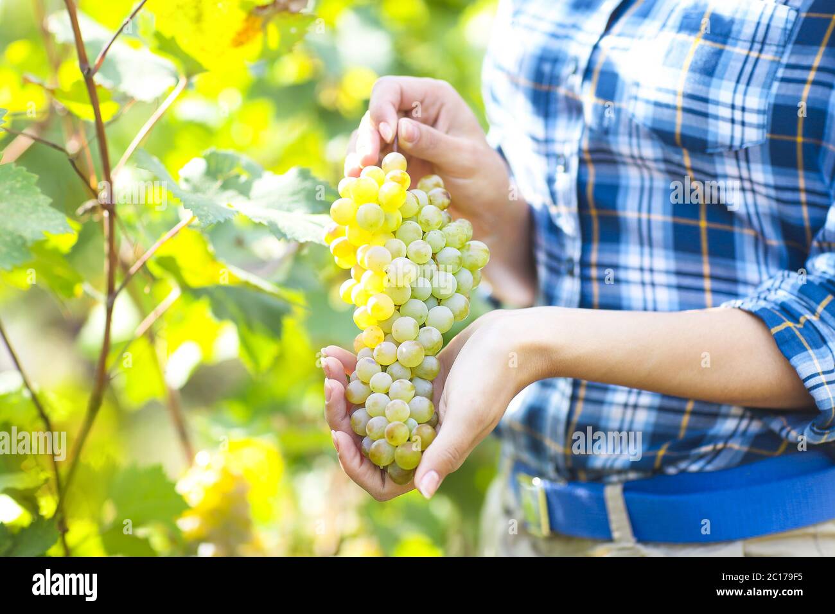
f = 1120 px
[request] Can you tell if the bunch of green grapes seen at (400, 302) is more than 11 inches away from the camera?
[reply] yes
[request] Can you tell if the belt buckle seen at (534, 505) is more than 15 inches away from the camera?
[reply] yes
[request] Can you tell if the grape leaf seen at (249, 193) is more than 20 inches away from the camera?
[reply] yes
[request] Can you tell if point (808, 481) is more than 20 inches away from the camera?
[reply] yes
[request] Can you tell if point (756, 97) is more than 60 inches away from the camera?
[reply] no
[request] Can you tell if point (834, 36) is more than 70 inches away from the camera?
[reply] no
